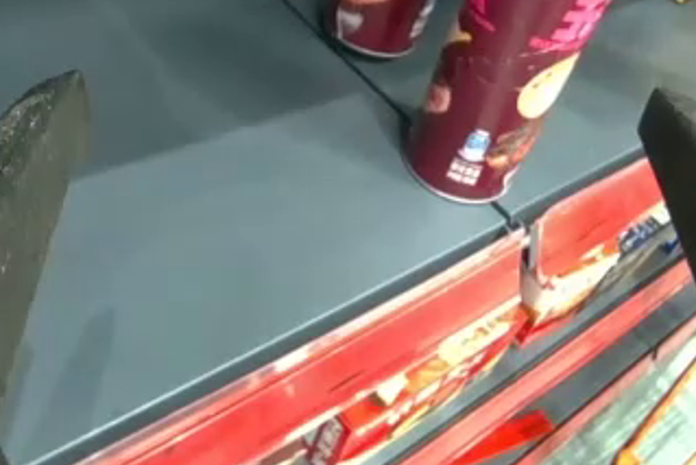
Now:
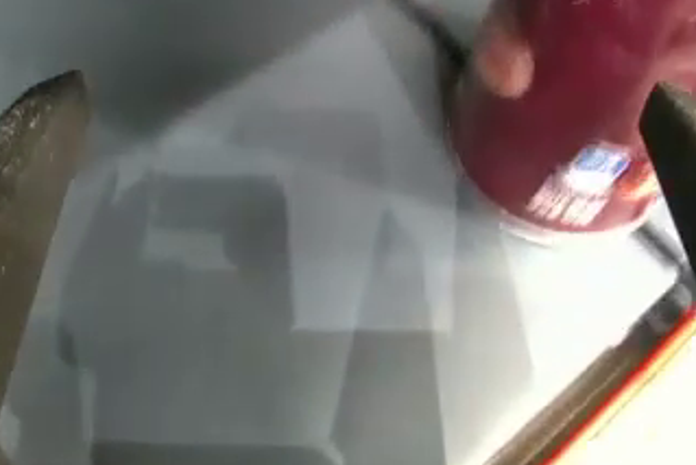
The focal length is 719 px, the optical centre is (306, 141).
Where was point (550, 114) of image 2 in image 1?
[457, 119]
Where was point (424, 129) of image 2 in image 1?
[390, 148]
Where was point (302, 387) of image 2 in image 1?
[328, 236]
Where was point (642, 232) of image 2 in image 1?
[495, 204]
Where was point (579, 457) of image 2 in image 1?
[458, 286]
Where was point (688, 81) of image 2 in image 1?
[504, 90]
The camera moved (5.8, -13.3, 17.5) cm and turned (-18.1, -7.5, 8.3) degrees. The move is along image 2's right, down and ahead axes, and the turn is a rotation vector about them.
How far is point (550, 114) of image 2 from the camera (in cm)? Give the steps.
Same point in image 1: (457, 119)
Lens distortion: small
Without the rotation = (457, 119) rotated by (18.1, 7.5, -8.3) degrees = (550, -156)
Shift in y = -156 - 114 = -270 px
Pixels from centre = -156 - 141 = -297 px
Depth = (focal length * move down - pixels from centre * move ahead) / shift = (719 * (-13.3) - (-297) * 17.5) / (-270) = (-9562.7 - (-5197.5)) / (-270) = -4365.2 / (-270) = 16.2 cm
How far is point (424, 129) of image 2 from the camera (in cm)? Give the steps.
Same point in image 1: (390, 148)
Lens distortion: small
Without the rotation = (390, 148) rotated by (18.1, 7.5, -8.3) degrees = (478, -109)
Shift in y = -109 - 129 = -238 px
Pixels from centre = -109 - 141 = -250 px
Depth = (focal length * move down - pixels from centre * move ahead) / shift = (719 * (-13.3) - (-250) * 17.5) / (-238) = (-9562.7 - (-4375)) / (-238) = -5187.7 / (-238) = 21.8 cm
